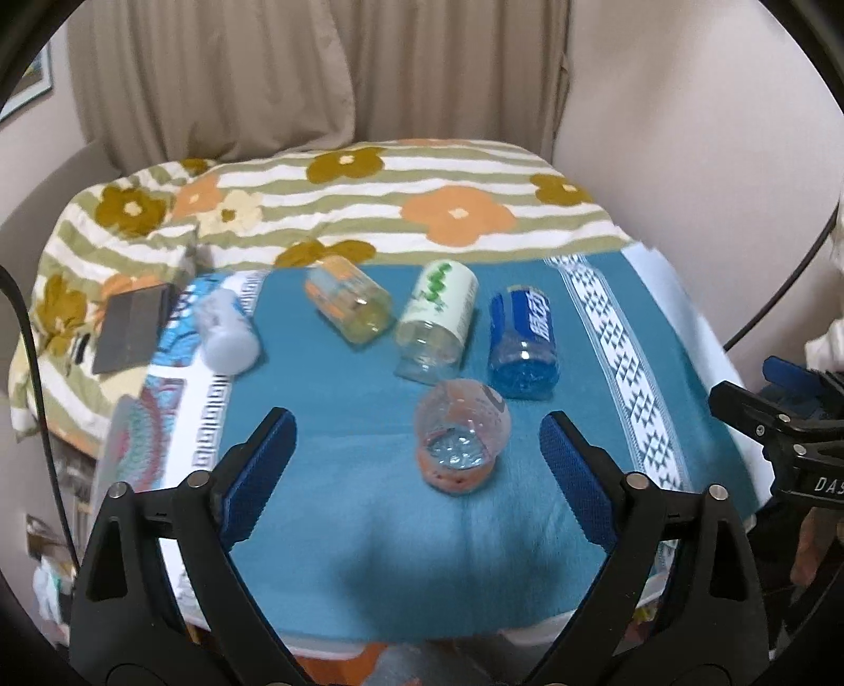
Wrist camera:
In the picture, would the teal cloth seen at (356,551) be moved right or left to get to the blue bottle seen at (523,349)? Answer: right
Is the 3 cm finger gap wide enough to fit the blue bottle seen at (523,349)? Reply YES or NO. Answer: NO
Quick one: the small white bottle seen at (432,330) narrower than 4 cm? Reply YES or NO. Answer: NO
